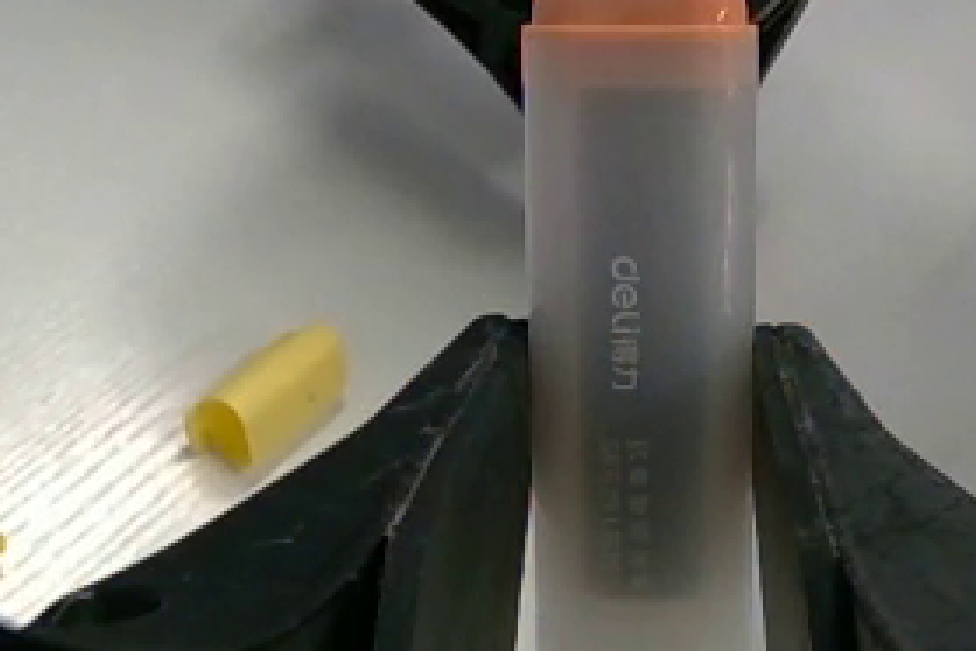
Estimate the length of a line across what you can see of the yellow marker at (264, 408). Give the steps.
Physical size ≈ 4.3 cm
Edge pixels: (214, 453), (340, 342)
Size in pixels = √((340 − 214)² + (453 − 342)²) = 168 px
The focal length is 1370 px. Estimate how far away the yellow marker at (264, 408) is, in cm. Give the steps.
Depth = focal length × physical size / size in pixels = 1370 × 4.3 / 168 = 35.1 cm
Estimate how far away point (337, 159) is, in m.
0.439
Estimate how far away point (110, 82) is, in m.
0.419
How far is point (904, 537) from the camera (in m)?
0.086
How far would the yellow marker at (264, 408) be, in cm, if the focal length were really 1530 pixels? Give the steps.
Depth = focal length × physical size / size in pixels = 1530 × 4.3 / 168 = 39.2 cm
